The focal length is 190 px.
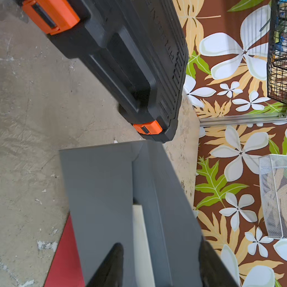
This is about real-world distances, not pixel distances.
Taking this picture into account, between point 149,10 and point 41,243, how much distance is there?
36.6cm

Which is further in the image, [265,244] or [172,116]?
[265,244]

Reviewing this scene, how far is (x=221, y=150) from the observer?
0.871 meters

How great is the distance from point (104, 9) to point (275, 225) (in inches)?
31.31

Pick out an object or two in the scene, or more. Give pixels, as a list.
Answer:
- white card [144, 243]

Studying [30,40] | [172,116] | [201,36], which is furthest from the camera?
[201,36]

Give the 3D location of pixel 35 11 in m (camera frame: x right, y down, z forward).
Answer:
(-0.112, -0.130, 0.214)

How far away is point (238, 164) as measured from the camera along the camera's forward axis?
31.62 inches

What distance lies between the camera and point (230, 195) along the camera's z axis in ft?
2.542

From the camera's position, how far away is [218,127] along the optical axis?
36.40 inches

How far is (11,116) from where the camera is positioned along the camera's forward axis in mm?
218

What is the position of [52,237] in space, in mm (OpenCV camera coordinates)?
(-116, 115, 253)

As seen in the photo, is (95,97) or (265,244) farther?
(265,244)

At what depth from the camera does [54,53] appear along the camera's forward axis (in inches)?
10.33

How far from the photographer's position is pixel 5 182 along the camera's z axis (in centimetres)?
21.1

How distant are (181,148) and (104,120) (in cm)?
38.9

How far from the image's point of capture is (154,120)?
1.141ft

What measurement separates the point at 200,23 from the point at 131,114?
345 millimetres
